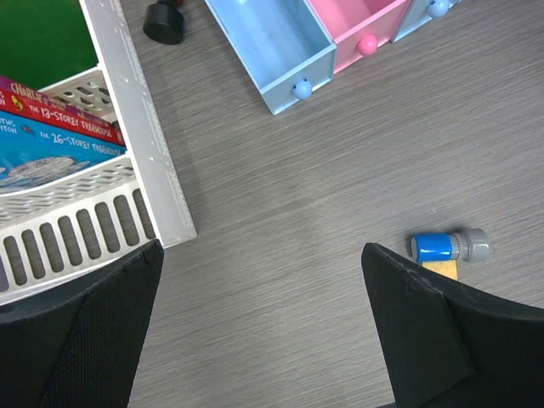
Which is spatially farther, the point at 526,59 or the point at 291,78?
the point at 526,59

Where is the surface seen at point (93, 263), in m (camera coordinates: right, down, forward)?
(-0.201, 0.065, 0.372)

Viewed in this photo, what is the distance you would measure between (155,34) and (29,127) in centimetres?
18.3

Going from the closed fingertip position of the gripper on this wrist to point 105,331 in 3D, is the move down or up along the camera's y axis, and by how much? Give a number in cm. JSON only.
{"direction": "down", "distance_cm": 1.8}

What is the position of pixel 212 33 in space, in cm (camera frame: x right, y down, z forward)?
(-6.7, -19.0, 36.5)

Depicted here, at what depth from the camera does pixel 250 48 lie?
0.360 meters

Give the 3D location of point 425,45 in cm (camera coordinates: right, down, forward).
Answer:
(16.0, -16.8, 34.5)

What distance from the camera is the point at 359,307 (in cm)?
34.8

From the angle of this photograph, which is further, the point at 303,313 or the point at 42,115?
the point at 303,313

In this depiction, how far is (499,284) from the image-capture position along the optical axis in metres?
0.336

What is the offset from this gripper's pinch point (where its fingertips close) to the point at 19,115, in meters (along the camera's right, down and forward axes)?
(-0.168, -0.079, 0.073)

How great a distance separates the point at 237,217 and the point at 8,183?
202 mm

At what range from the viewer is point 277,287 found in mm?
356

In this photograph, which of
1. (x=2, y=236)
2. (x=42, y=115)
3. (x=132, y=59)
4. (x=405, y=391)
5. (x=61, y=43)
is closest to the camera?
(x=405, y=391)

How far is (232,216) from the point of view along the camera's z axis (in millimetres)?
361

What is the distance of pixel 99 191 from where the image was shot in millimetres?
362

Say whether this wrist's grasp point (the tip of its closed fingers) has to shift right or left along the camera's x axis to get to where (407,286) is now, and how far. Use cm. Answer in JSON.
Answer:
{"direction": "right", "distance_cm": 4.5}

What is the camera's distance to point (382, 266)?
124 millimetres

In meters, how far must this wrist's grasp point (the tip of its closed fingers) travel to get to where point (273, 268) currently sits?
0.213

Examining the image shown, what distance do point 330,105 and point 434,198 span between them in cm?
14.5

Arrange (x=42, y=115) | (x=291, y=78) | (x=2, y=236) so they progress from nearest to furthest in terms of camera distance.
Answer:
(x=42, y=115), (x=291, y=78), (x=2, y=236)

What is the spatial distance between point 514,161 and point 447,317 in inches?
13.16

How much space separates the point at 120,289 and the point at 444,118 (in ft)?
1.143

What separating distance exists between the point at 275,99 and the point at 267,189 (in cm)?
9.2

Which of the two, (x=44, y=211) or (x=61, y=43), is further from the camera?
(x=44, y=211)

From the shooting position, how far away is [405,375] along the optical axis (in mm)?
106

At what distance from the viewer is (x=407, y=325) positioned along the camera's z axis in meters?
0.103
